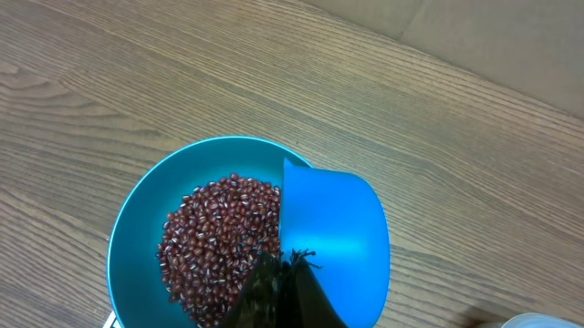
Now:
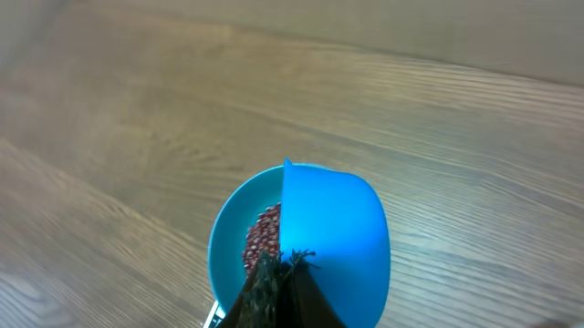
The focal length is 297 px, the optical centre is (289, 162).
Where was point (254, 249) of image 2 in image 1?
[175, 242]
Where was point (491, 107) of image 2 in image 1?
[439, 97]
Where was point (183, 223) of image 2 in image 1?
[67, 201]
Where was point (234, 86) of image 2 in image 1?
[152, 23]
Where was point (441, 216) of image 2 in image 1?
[386, 205]
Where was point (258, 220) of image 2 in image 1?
[182, 205]
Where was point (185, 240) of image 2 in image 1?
[69, 225]
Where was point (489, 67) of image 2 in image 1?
[440, 55]
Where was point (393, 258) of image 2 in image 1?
hidden
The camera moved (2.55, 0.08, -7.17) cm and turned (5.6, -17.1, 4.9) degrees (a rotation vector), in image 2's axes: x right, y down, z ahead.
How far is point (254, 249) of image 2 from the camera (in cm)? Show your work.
Match in image 1: (175, 242)
Lens distortion: small
Without the rotation = (175, 242) rotated by (-5.6, 17.1, -4.9) degrees = (275, 274)
Parallax in y = 274 - 249 = 25 px
Pixels from centre = 274 - 162 = 112 px
Depth = (focal length * move down - pixels from centre * move ahead) / parallax = (297 * 0.08 - 112 * (-7.17)) / 25 = (23.76 - (-803.04)) / 25 = 826.8 / 25 = 33.1 cm
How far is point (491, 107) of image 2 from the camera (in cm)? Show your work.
Match in image 1: (439, 97)
Lens distortion: small
Without the rotation = (439, 97) rotated by (-5.6, 17.1, -4.9) degrees = (562, 96)
Parallax in x = 562 - 491 = 71 px
Pixels from centre = 562 - 289 = 273 px
Depth = (focal length * move right - pixels from centre * move ahead) / parallax = (297 * 2.55 - 273 * (-7.17)) / 71 = (757.35 - (-1957.41)) / 71 = 2714.76 / 71 = 38.2 cm
